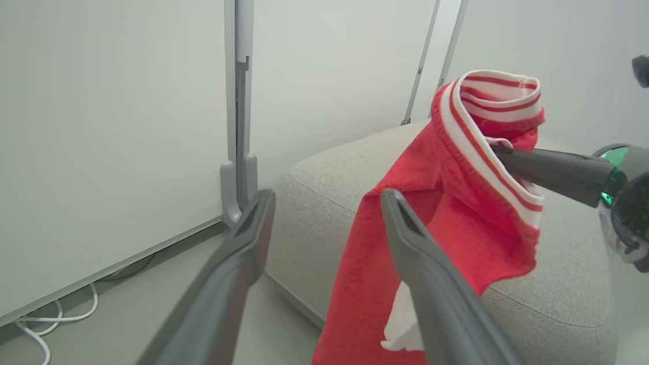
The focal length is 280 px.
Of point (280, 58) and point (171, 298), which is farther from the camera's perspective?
point (280, 58)

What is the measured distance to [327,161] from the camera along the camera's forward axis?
1.840 feet

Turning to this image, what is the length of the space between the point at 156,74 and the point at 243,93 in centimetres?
20.9

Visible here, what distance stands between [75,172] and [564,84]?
5.040 ft

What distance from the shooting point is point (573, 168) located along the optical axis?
0.494 ft

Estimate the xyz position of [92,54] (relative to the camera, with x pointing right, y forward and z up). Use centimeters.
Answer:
(-37.4, 44.9, 20.6)

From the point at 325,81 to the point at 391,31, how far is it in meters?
0.420

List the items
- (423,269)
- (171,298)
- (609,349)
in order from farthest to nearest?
1. (171,298)
2. (609,349)
3. (423,269)

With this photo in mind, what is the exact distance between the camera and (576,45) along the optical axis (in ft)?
3.221

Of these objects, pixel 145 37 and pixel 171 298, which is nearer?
pixel 145 37

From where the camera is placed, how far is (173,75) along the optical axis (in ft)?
1.847

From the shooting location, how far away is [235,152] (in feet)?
2.512

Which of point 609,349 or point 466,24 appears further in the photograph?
point 466,24

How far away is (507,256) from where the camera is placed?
0.472 feet

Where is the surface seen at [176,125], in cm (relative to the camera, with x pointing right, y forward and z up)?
(-31.5, 60.7, 12.1)

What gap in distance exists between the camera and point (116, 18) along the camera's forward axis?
0.454m

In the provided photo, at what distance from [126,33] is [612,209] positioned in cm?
64.8

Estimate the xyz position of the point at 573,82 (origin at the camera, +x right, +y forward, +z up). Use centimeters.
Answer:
(97.0, 102.1, 39.3)

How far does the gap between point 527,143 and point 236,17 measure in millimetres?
651

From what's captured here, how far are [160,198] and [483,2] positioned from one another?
142.9cm

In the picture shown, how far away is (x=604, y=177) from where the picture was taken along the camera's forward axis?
0.140 m

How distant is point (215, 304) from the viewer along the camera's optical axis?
0.065 m

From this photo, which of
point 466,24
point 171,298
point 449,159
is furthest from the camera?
point 466,24
